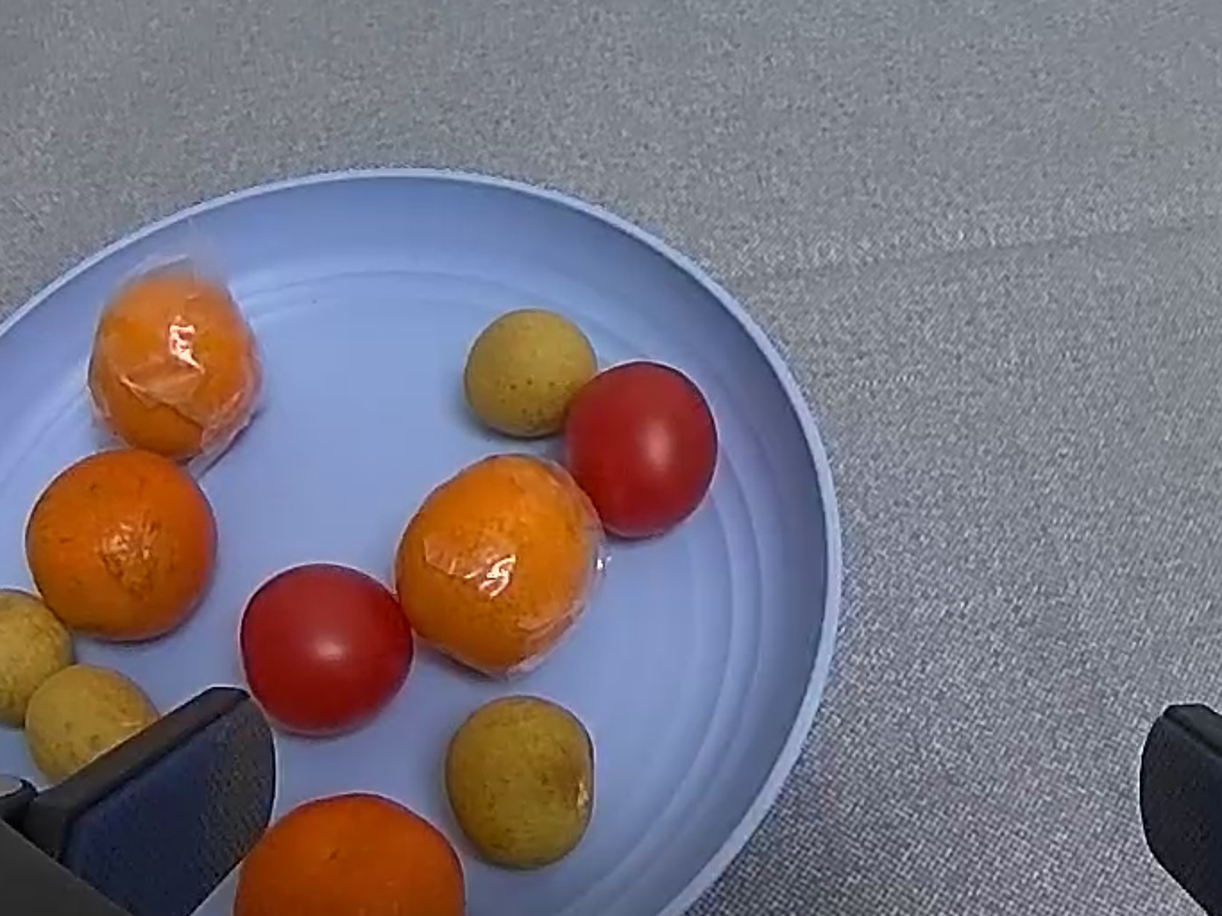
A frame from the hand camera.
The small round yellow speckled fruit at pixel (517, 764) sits 0.219 metres from the camera.
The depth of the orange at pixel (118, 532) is 0.238 metres.
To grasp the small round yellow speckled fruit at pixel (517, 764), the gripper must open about 0.025 metres.
